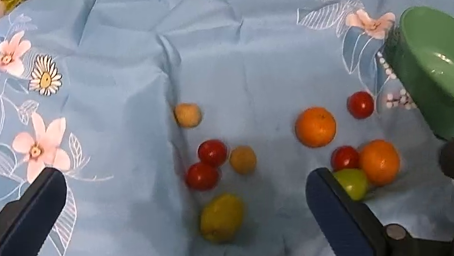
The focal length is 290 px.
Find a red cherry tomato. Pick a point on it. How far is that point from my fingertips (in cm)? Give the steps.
Where the fingertips would meet: at (189, 164), depth ≈ 13.1 cm
Red cherry tomato: at (211, 151), depth ≈ 26.7 cm
Forward = object depth − fingertip depth = 26.7 − 13.1 = 13.6 cm
Right of the fingertips ≈ 2.0 cm
Down from the fingertips ≈ 2.4 cm
Distance = √(forward² + right² + down²) = √(13.6² + 2.0² + 2.4²) = 14.0 cm
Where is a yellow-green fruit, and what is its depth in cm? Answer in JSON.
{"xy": [221, 219], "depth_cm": 21.1}
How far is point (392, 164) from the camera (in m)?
0.216
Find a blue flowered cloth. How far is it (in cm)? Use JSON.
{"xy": [156, 4], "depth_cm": 45.8}
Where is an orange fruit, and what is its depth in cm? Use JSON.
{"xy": [315, 123], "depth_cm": 26.3}
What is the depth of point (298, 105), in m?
0.315
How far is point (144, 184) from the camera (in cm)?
26.3
